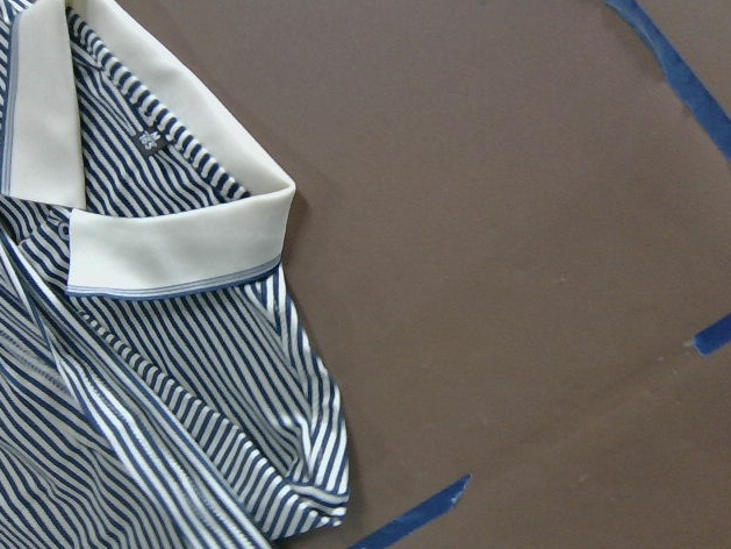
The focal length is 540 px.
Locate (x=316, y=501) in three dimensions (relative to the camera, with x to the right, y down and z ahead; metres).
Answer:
(-0.025, 0.118, 0.281)

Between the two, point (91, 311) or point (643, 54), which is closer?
point (643, 54)

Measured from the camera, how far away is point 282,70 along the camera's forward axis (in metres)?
0.272

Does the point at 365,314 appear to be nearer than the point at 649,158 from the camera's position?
No

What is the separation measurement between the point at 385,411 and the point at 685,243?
159 mm

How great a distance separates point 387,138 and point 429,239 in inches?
2.08

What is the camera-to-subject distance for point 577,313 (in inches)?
9.74

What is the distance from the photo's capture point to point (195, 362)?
29.9 centimetres

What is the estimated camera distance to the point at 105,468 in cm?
30.6

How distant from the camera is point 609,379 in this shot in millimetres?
246

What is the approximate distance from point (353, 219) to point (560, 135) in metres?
0.104

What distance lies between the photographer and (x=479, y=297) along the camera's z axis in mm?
258

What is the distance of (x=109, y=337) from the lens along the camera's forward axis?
30.9cm

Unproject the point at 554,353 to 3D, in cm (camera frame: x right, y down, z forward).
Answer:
(8.8, 3.7, 25.1)

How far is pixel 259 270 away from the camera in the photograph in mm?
281

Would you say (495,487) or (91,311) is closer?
(495,487)

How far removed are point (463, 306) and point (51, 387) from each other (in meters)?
0.238

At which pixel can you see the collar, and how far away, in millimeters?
(167,243), 286 millimeters
